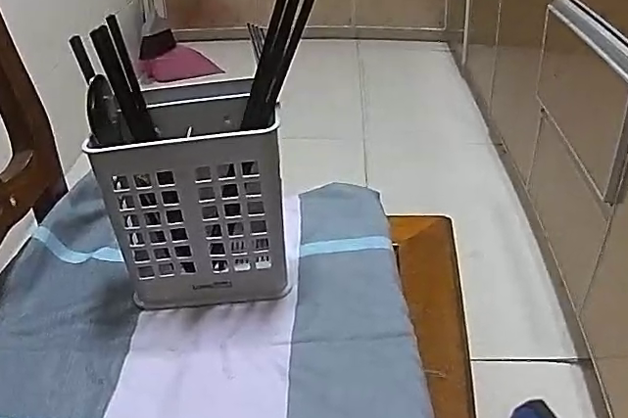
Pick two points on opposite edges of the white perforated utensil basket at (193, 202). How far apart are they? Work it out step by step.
Real size ≈ 18.2 cm
Edge pixels: (175, 85), (197, 305)
Size in pixels = √((197 - 175)² + (305 - 85)²) = 221 px
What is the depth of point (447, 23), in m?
2.178
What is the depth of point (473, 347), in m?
0.987
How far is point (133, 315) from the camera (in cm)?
49.8
